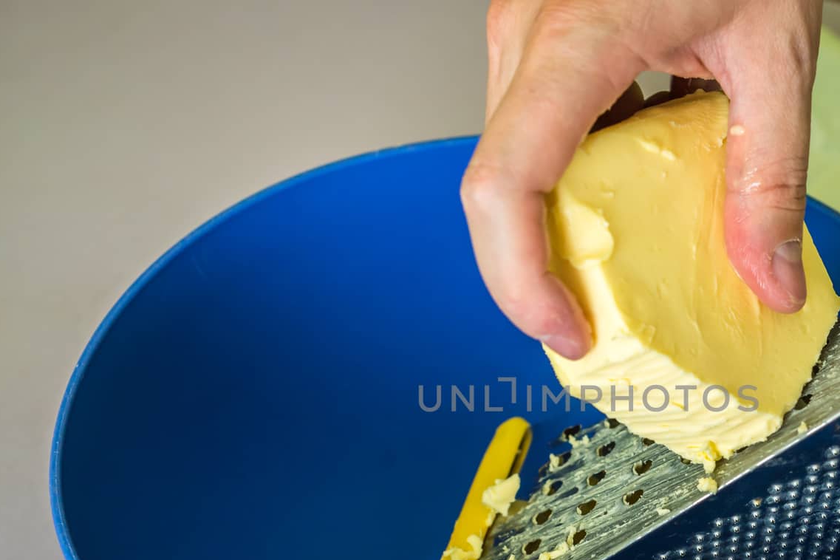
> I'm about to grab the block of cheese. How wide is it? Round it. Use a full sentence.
In reality, the block of cheese is 9 centimeters wide.
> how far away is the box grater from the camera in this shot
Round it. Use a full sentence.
The distance between the lens and the box grater is 42 centimeters.
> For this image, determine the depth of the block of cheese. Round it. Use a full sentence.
Seen from the camera, the block of cheese lies at a depth of 39 centimeters.
